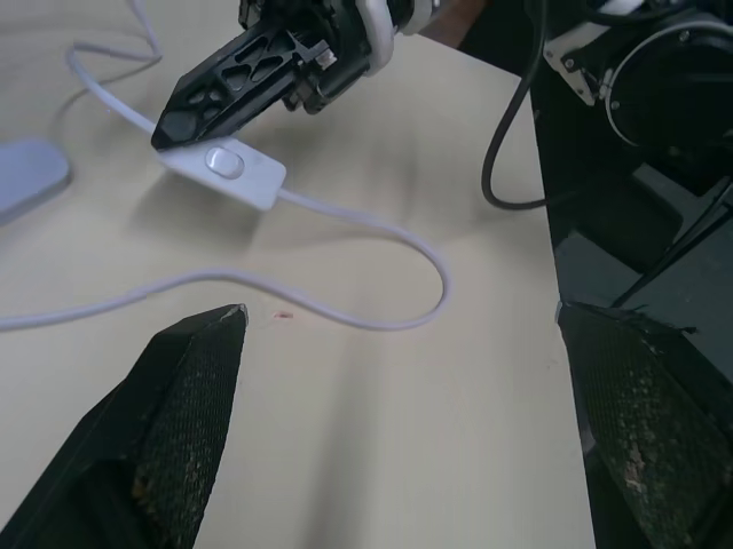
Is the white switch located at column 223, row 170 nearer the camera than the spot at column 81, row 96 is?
yes
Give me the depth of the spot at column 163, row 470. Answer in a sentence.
Its depth is about 6.2 cm.
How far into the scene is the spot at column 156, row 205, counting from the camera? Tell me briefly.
Depth: 24.4 cm.
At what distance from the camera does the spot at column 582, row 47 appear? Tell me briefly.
Estimated at 25.7 cm.
